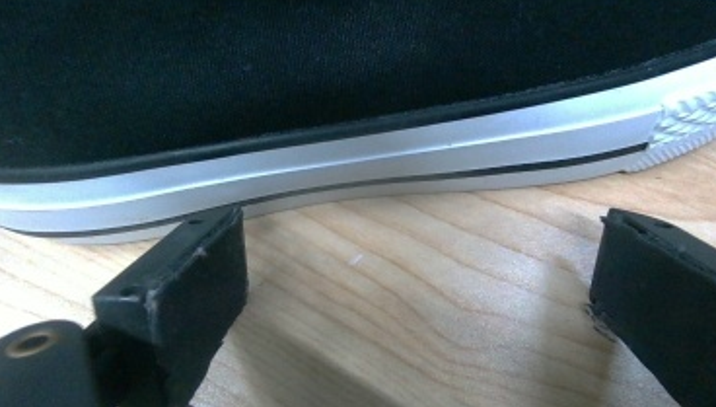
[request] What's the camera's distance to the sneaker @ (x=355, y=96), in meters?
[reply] Around 0.08 m
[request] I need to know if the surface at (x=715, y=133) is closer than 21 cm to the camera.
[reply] Yep
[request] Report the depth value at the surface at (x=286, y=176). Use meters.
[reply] Around 0.09 m
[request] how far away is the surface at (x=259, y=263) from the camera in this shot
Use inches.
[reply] Around 4 in
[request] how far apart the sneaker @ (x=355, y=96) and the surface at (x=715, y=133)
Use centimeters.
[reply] Around 9 cm
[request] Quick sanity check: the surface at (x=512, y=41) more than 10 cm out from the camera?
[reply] Nope
